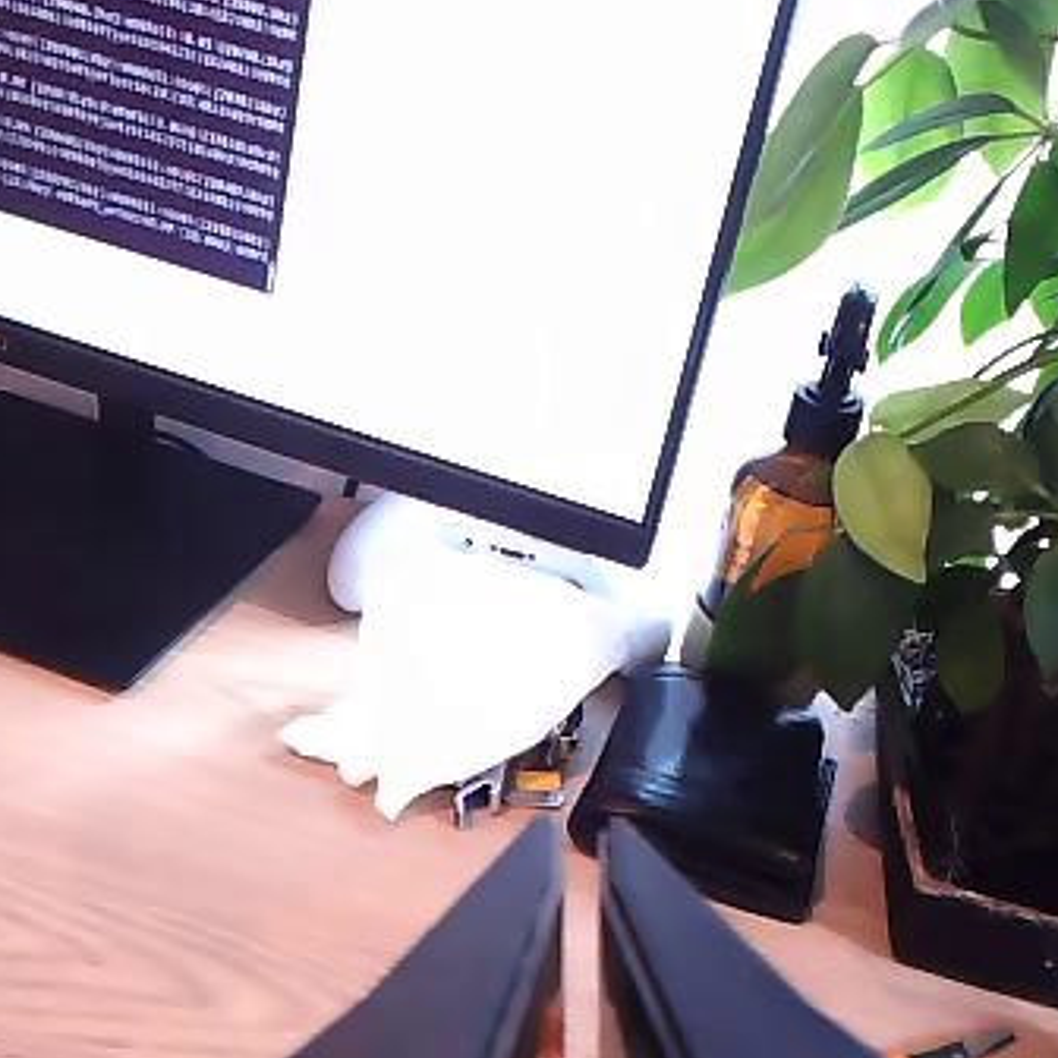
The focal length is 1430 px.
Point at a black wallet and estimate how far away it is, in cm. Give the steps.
Pixel: (719, 776)
Edge pixels: (606, 746), (822, 825)
Size in the image = √((822 − 606)² + (825 − 746)²) = 230 px
Actual size ≈ 8.7 cm
Depth = focal length × actual size / size in the image = 1430 × 8.7 / 230 = 54.1 cm
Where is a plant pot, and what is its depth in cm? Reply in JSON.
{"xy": [958, 930], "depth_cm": 50.0}
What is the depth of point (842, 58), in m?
0.434
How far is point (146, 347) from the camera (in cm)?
53.9
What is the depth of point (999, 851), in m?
0.554
